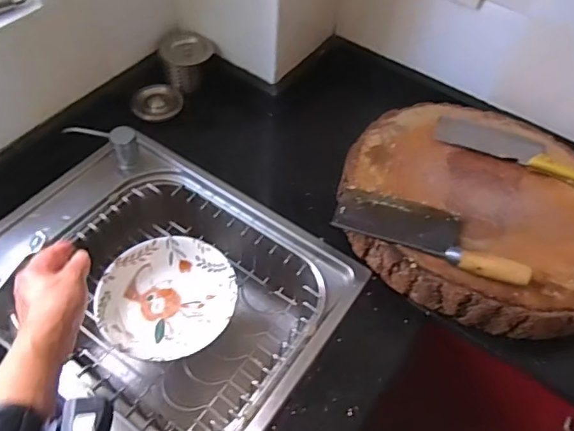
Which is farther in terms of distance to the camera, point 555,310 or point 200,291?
point 200,291

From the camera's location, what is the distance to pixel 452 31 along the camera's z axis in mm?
769

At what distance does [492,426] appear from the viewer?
1.296 metres

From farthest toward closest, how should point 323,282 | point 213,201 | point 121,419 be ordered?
1. point 213,201
2. point 323,282
3. point 121,419

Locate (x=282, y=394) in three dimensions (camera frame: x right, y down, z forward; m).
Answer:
(-0.005, 0.201, 0.560)

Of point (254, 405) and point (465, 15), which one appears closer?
point (254, 405)

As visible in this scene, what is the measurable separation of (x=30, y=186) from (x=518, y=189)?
68.9cm

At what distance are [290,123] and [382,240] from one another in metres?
0.296

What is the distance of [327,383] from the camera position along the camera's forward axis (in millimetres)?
574

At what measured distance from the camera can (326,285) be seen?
2.163ft

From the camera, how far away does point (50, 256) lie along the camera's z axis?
50.1 centimetres

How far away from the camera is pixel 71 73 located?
2.427 ft

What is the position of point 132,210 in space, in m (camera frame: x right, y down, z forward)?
(-0.230, -0.008, 0.746)

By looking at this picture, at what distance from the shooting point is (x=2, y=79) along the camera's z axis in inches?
25.51

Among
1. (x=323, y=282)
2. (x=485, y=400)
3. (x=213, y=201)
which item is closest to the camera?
(x=323, y=282)

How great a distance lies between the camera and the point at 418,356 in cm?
138.3

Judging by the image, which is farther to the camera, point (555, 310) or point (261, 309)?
point (261, 309)

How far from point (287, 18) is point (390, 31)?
0.203 meters

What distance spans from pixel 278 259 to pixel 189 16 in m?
0.436

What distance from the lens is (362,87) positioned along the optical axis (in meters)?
0.864

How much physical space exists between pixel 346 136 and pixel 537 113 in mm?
300

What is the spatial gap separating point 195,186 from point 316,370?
330 millimetres

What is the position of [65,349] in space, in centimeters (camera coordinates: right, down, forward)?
(-18.8, 11.3, 42.8)
